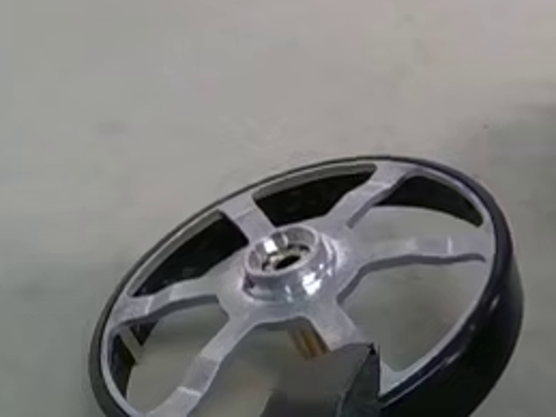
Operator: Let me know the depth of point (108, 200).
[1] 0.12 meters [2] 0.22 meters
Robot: [2] 0.22 meters
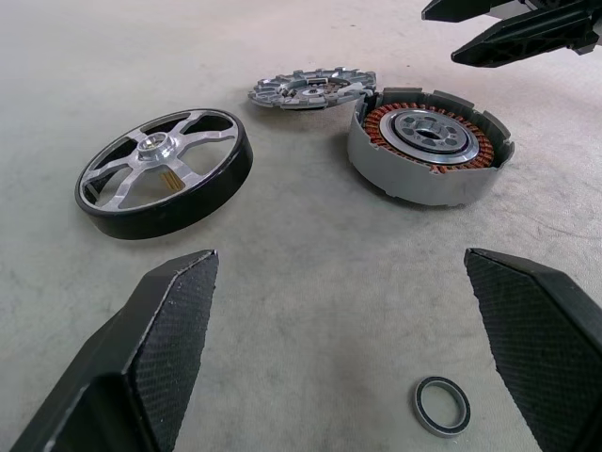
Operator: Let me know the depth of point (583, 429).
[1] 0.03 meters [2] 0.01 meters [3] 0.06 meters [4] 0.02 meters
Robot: [3] 0.06 meters
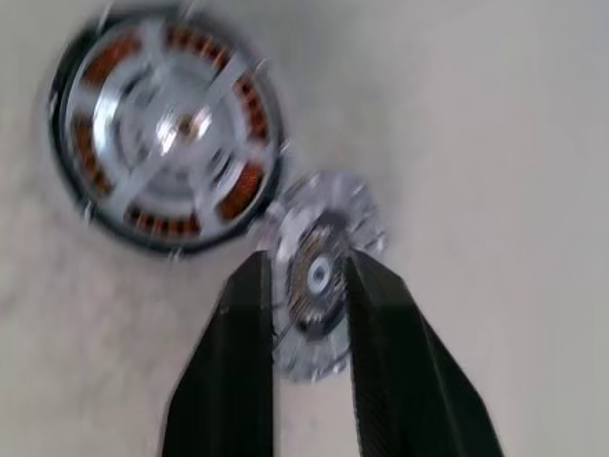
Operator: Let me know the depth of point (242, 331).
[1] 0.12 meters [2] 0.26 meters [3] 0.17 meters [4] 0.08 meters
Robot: [4] 0.08 meters
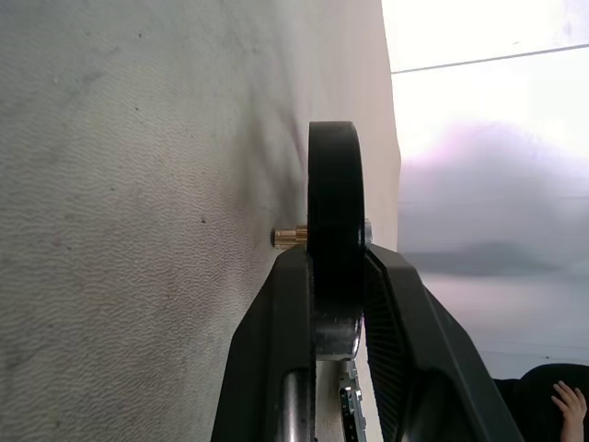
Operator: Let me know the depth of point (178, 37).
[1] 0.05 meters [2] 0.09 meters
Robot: [2] 0.09 meters
